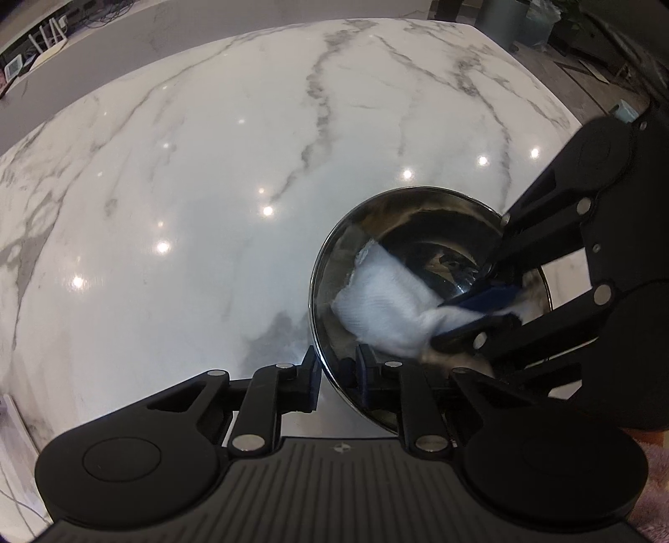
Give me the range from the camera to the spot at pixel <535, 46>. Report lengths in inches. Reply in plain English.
It's about 49.3 in away.
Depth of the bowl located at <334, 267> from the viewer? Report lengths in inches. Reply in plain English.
Its depth is about 6.5 in.
